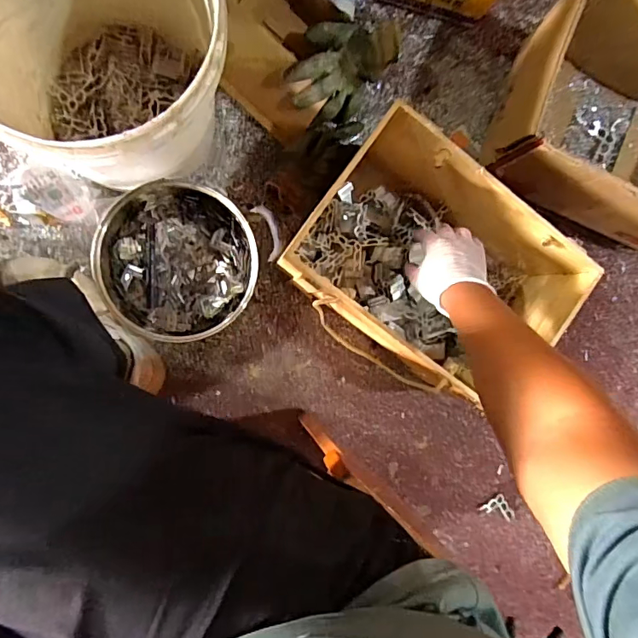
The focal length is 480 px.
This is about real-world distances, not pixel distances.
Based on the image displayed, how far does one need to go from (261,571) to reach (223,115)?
691 mm

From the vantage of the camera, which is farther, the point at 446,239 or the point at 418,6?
the point at 418,6

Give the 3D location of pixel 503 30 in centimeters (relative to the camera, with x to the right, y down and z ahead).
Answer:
(32.6, -51.0, 83.9)

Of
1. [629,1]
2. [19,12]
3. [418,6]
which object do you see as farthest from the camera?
[418,6]

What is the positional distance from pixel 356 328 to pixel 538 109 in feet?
1.369

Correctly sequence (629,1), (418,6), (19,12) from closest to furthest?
(19,12)
(629,1)
(418,6)

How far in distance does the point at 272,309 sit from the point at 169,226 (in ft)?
0.691

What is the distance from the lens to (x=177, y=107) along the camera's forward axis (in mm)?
476

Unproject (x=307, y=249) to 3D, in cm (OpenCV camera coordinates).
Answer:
(-1.9, -11.1, 75.7)

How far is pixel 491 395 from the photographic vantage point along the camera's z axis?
1.435ft

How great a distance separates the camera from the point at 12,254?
73.2 cm

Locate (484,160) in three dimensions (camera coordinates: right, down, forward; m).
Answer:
(0.280, -0.270, 0.810)

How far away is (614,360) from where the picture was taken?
89.9 cm

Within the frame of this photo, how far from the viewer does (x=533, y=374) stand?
0.397 meters

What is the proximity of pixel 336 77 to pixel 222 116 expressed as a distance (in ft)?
0.641

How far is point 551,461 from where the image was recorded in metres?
0.345

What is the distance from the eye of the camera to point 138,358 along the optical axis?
27.51 inches

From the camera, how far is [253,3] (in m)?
0.764

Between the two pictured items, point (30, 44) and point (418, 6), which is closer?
point (30, 44)

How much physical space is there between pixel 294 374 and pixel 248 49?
0.520 metres

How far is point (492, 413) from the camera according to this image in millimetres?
437

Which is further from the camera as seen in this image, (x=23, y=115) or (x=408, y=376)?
(x=408, y=376)
